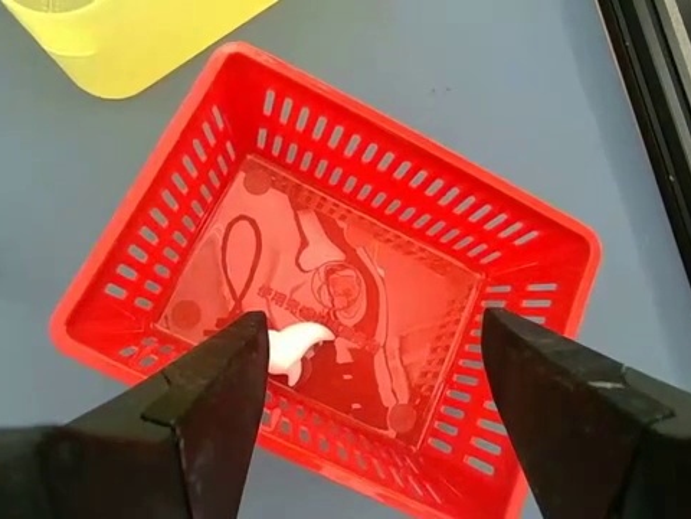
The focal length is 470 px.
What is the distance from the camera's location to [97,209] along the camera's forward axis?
7.54 inches

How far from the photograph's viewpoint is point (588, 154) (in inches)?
9.76

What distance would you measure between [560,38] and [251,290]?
21.5cm

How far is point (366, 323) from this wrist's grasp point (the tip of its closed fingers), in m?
0.094

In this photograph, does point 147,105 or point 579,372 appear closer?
point 579,372

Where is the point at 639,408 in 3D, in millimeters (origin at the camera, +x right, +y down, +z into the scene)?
(39, 20, 64)

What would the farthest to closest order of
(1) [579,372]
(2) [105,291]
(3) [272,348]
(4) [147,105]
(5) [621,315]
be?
(5) [621,315] → (4) [147,105] → (3) [272,348] → (2) [105,291] → (1) [579,372]

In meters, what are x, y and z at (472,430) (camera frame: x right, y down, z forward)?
(0.048, 0.065, 0.179)

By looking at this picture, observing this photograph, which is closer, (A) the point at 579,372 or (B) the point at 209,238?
(A) the point at 579,372

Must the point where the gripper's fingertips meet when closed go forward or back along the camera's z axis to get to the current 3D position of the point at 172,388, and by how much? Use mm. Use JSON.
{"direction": "back", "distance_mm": 41}

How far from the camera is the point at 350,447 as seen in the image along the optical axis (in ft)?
0.540

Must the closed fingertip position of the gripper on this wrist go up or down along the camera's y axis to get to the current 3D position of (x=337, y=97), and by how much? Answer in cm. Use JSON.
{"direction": "up", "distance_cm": 7.4}

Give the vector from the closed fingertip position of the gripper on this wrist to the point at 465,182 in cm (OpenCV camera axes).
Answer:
(3.6, -4.6, 6.0)

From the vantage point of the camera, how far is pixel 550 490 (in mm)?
82

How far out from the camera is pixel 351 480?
0.453 feet

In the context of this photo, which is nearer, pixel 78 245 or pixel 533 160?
pixel 78 245

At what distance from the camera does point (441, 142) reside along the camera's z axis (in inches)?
9.11

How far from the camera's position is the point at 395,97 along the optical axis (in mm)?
231

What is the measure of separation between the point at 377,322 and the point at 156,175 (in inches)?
4.29

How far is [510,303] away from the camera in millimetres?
196

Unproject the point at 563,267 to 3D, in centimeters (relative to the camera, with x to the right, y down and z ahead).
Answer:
(8.1, 0.3, 17.7)

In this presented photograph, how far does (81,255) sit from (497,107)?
0.680 ft

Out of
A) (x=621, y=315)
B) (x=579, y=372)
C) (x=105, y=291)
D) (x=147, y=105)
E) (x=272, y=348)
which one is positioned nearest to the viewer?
(x=579, y=372)

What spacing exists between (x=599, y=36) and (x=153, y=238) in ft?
0.852

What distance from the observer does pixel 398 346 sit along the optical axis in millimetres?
204

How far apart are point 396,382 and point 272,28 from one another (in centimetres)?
17.4

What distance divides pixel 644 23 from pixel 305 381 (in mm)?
256
